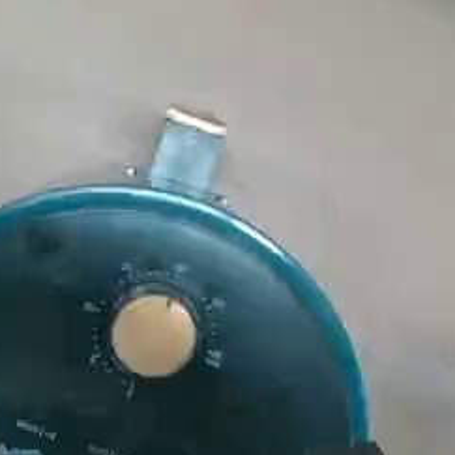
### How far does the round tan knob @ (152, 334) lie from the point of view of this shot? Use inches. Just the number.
10.4

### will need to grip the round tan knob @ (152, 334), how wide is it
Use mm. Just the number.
30

